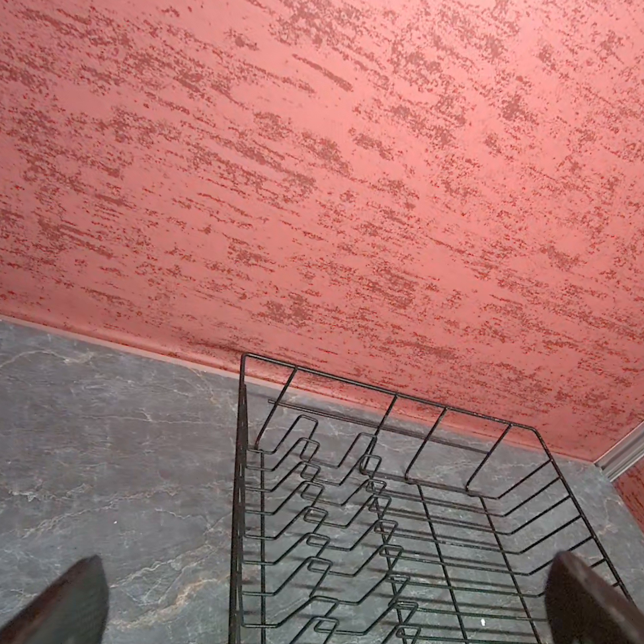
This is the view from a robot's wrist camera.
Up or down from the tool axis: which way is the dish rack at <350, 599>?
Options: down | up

down

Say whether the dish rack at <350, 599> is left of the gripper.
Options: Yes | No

No

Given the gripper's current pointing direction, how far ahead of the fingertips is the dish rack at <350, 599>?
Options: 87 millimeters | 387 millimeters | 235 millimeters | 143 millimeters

235 millimeters

